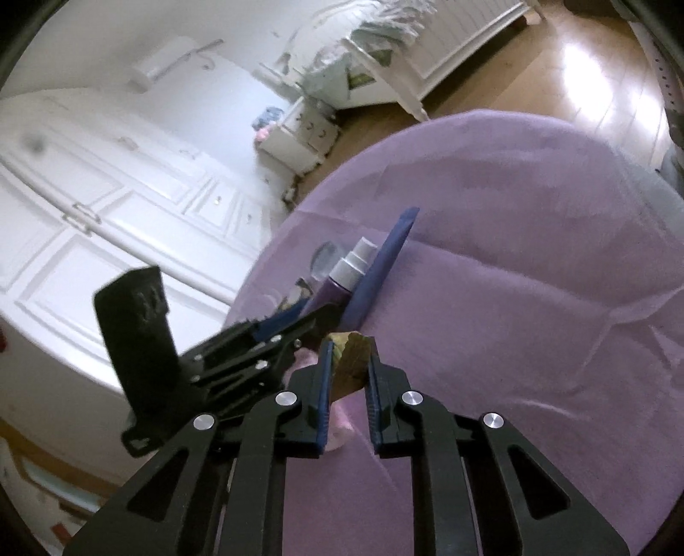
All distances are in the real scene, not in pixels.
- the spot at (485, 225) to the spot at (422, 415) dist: 5 inches
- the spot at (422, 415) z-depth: 3 inches
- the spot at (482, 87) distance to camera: 42 inches
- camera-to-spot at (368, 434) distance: 6 inches
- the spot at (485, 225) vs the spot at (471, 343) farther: The spot at (485, 225)
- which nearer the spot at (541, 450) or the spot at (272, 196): The spot at (541, 450)
